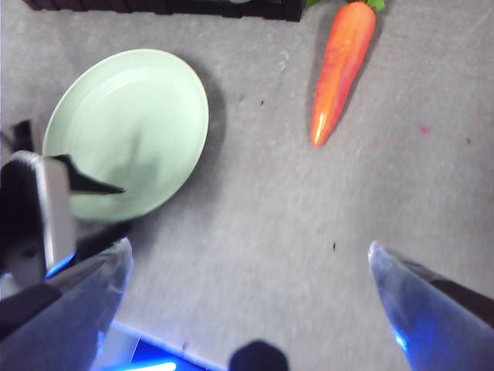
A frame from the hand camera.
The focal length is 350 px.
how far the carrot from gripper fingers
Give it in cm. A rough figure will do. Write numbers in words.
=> twenty-five centimetres
